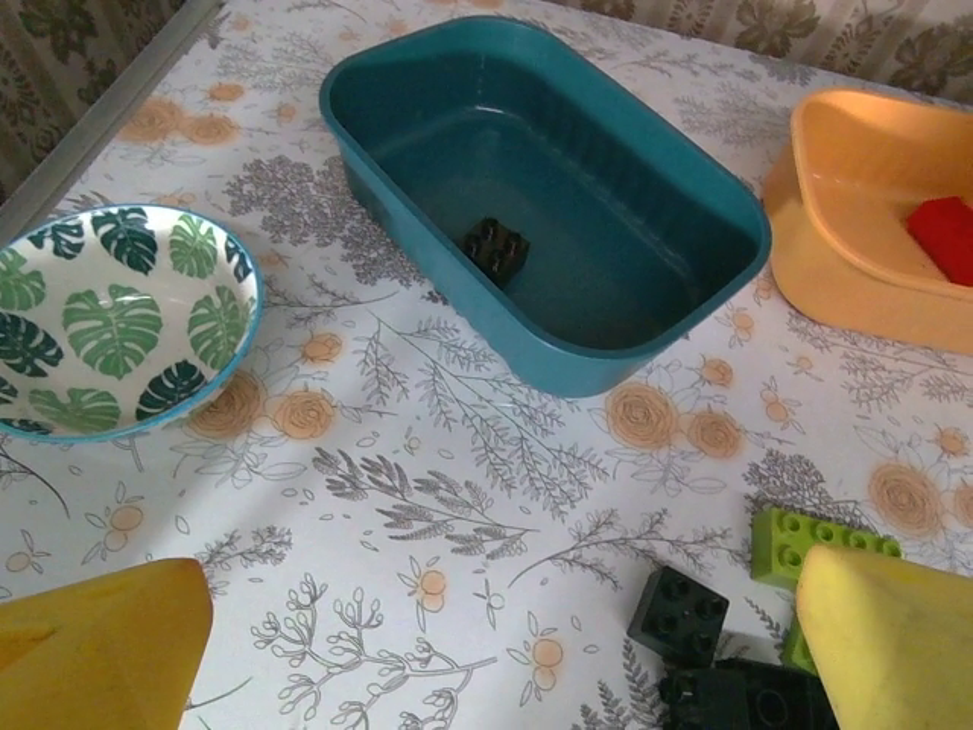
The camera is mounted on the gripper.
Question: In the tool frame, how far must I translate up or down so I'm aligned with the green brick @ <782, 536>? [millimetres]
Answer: down: 119

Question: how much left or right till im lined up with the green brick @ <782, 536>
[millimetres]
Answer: right: 133

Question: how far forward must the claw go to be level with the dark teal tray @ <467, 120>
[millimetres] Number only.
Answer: 376

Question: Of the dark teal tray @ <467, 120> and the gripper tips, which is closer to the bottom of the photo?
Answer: the gripper tips

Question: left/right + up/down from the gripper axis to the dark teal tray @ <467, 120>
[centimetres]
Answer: left: 2, up: 5

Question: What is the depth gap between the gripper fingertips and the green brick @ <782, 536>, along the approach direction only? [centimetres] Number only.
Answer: 14

